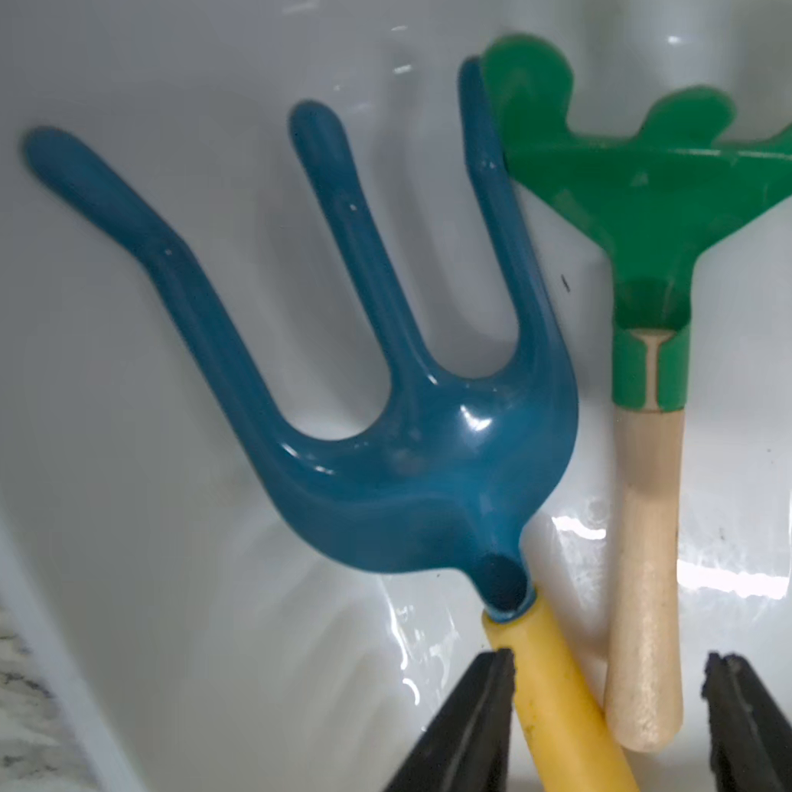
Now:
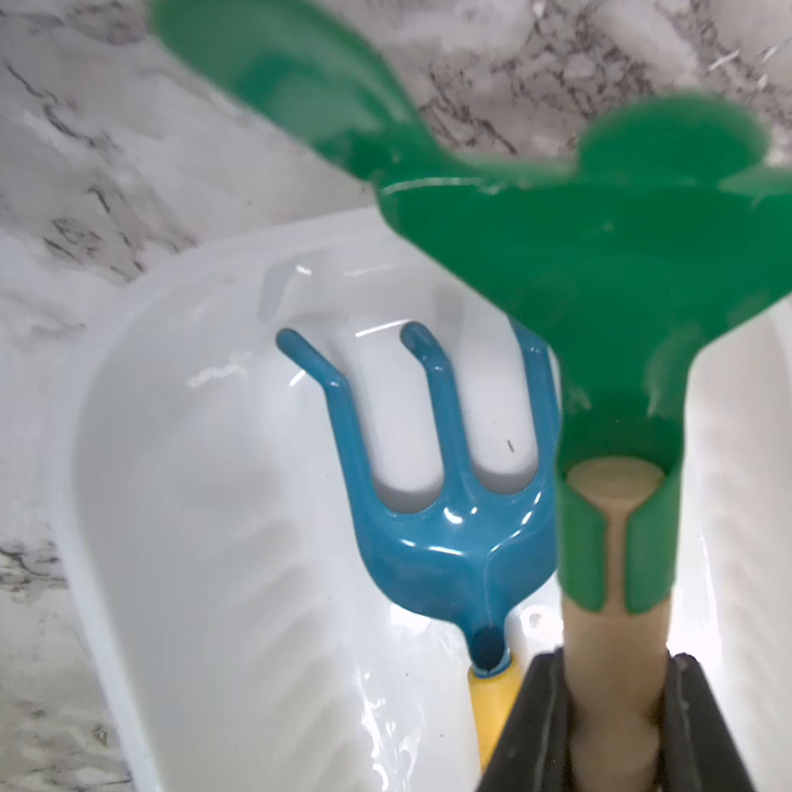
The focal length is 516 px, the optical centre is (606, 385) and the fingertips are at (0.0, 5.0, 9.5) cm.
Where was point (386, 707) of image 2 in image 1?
[414, 613]
